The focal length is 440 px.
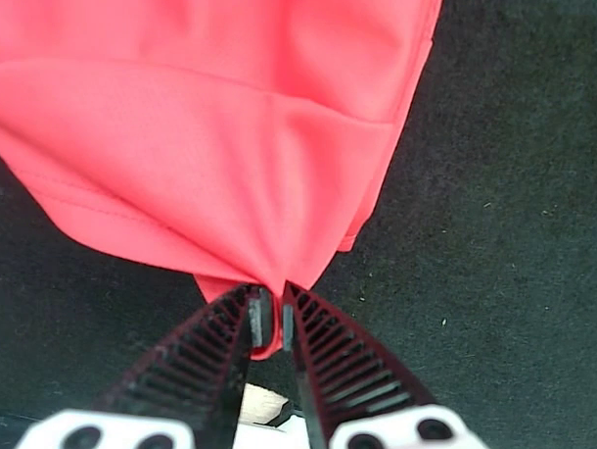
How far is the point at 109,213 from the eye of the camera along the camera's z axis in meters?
0.15

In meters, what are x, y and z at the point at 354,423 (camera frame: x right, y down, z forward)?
(0.010, 0.034, 0.078)

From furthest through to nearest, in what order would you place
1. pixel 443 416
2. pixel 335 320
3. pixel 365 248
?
pixel 365 248
pixel 335 320
pixel 443 416

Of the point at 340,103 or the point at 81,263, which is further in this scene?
the point at 81,263

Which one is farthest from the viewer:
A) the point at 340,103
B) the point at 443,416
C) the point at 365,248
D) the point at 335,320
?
the point at 365,248

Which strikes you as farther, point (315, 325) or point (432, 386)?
point (432, 386)

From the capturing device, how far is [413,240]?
0.19 m

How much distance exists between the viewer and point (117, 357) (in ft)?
0.73

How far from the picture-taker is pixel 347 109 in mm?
148

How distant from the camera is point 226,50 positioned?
0.15 metres

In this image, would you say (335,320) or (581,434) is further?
(581,434)

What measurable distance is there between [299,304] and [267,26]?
9.1cm

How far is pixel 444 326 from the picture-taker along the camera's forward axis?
0.21 m

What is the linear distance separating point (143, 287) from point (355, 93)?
0.419 ft

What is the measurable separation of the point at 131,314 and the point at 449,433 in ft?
0.56

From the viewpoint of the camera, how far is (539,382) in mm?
222

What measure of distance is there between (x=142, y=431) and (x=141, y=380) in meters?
0.02

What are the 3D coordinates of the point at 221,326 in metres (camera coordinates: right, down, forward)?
(-0.019, 0.025, 0.109)

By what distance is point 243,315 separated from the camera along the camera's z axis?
11.4 centimetres

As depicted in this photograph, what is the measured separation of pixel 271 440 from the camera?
24.0cm

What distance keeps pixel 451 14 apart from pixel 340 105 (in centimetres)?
4.8

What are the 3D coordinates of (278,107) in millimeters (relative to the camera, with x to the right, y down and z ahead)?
(-7, -40, 151)

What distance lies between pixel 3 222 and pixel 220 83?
0.12m
